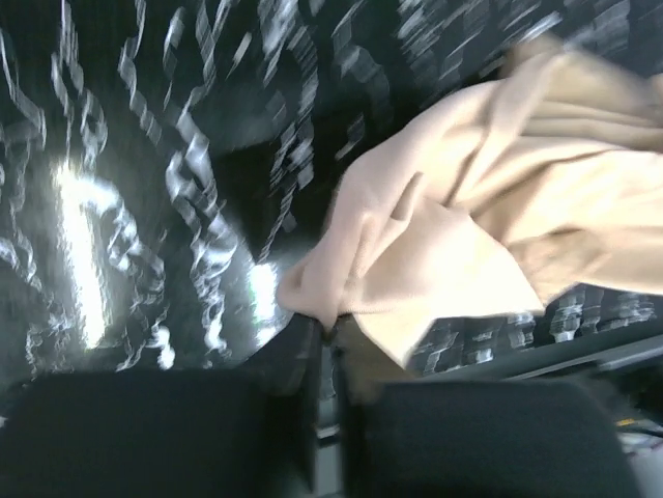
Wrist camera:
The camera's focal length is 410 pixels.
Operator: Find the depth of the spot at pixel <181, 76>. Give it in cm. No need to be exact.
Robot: 23 centimeters
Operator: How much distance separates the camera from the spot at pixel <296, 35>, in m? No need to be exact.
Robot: 0.25 meters
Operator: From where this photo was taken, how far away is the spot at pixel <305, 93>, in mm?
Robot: 259 millimeters
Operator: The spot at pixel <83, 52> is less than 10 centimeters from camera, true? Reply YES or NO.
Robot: NO
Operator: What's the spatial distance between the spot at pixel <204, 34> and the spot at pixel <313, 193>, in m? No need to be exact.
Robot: 0.11 meters
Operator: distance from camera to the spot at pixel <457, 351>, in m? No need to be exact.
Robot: 0.36 meters
